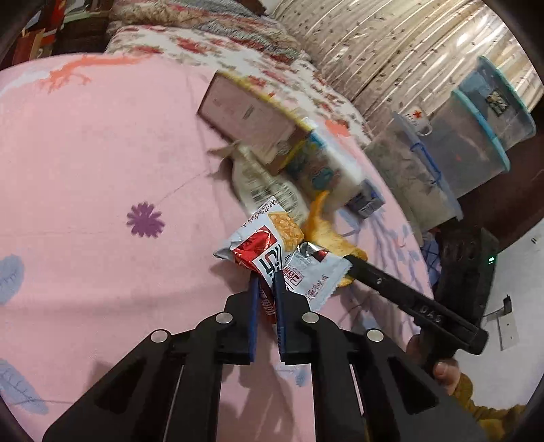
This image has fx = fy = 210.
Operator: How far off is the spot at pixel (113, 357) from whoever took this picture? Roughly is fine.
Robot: 71 millimetres.
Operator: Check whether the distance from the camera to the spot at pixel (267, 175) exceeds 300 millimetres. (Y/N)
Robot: N.
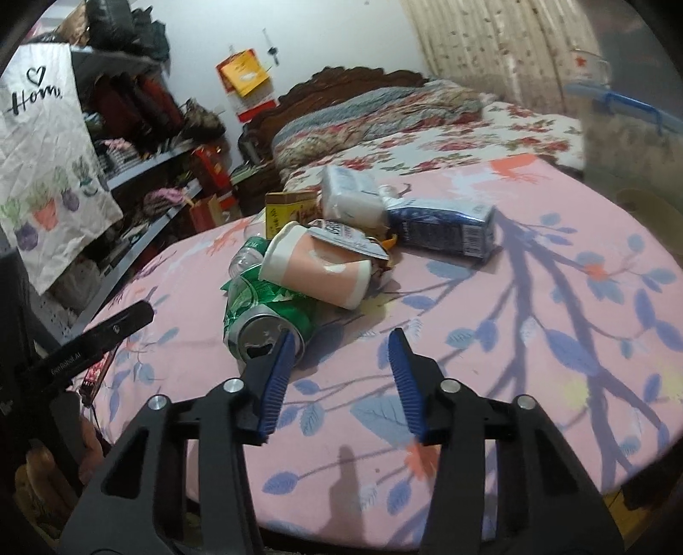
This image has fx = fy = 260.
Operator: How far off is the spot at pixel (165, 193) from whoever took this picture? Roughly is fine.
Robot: 1358 millimetres.
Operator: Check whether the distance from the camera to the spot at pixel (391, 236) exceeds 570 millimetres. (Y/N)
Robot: N.
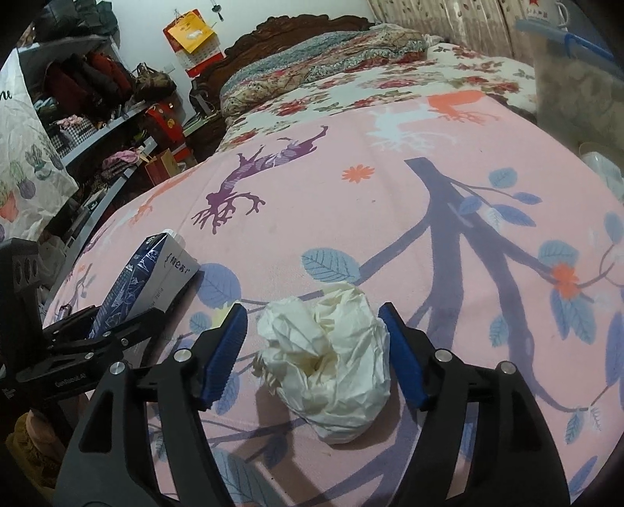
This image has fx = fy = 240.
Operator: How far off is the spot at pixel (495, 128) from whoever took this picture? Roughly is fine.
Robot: 209 millimetres.
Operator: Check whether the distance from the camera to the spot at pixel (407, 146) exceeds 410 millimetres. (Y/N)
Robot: N.
